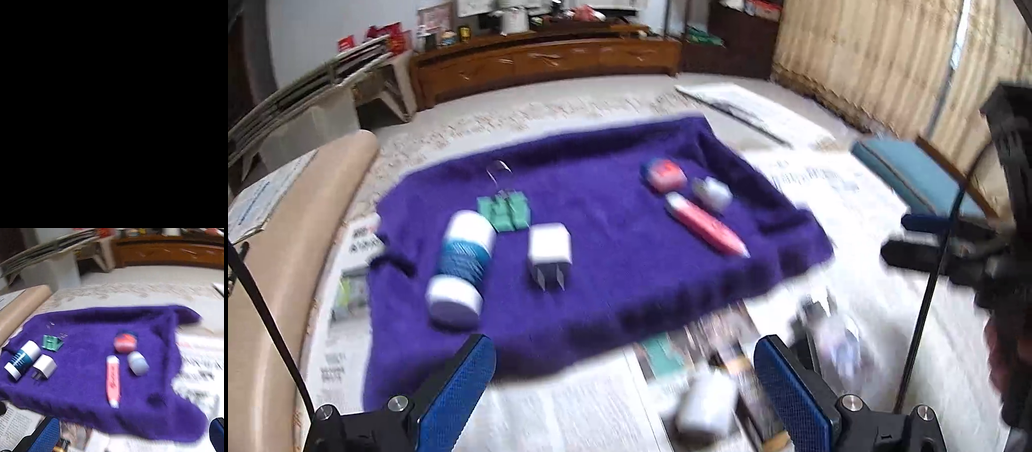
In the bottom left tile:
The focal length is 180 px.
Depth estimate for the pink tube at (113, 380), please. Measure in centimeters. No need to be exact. 23 cm
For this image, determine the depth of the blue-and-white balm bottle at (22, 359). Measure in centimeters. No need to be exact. 29 cm
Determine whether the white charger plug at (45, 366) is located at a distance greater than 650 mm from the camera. No
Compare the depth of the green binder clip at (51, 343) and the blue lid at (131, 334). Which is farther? The green binder clip
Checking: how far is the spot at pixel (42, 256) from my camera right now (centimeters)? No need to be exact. 125 cm
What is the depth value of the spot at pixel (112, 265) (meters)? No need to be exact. 2.04 m
